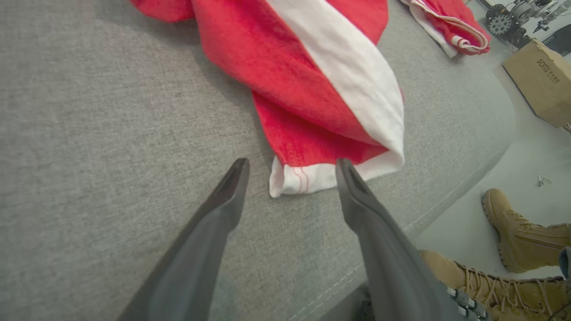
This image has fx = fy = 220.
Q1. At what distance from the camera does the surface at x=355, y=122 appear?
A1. Roughly 11.0 centimetres from the viewpoint.

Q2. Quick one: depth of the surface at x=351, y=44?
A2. The surface at x=351, y=44 sits about 10.0 centimetres away.

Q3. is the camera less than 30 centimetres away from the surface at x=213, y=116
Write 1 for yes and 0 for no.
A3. 1

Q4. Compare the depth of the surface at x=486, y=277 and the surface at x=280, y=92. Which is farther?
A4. I think the surface at x=486, y=277.

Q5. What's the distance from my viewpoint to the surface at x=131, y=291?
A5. Roughly 8.2 centimetres from the viewpoint.

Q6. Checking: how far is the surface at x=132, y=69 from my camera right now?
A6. Close to 10.6 centimetres.

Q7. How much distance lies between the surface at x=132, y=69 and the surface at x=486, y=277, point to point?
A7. I'd say 73.1 centimetres.

